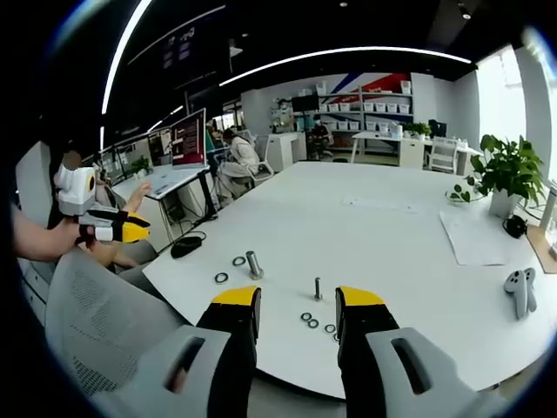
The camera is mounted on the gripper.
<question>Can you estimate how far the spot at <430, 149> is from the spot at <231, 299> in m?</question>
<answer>3.5</answer>
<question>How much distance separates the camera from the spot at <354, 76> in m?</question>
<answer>4.5</answer>
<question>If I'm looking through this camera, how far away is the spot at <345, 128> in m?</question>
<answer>5.0</answer>
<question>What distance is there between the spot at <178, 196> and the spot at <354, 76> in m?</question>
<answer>5.9</answer>
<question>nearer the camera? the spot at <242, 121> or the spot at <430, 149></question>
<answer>spot at <430, 149></answer>
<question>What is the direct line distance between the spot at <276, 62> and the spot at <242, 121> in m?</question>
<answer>2.4</answer>
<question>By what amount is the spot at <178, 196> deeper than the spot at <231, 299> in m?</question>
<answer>2.2</answer>
